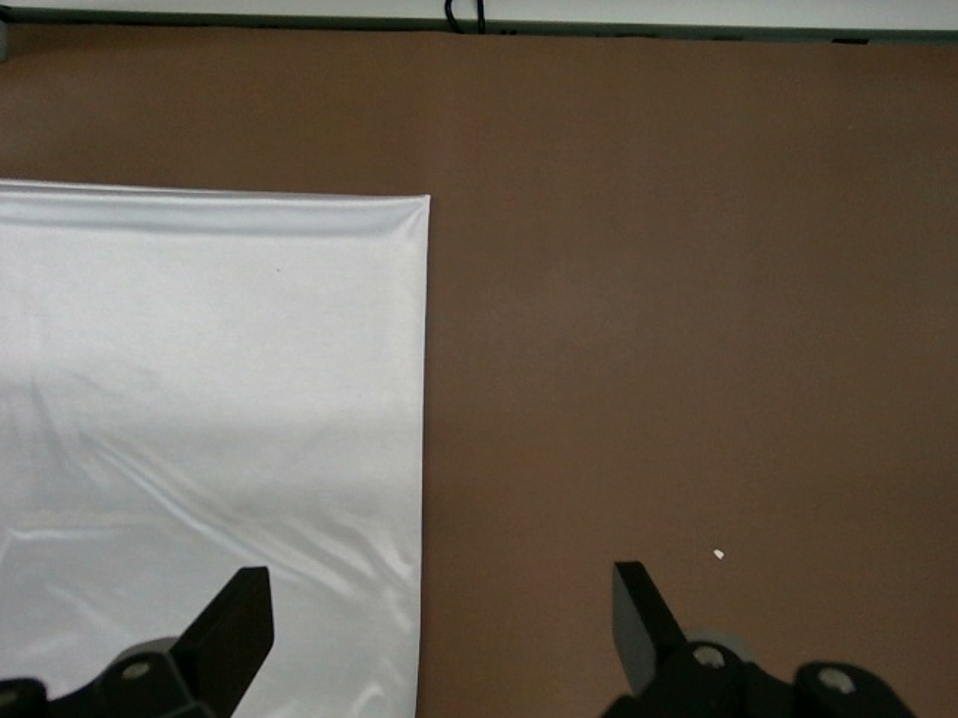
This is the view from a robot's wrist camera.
<question>side-to-side offset of the cloth seen at (x=193, y=374) from fingertips
Give it in centimeters. Return JSON. Positive means right.</question>
<answer>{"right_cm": -25.0}</answer>
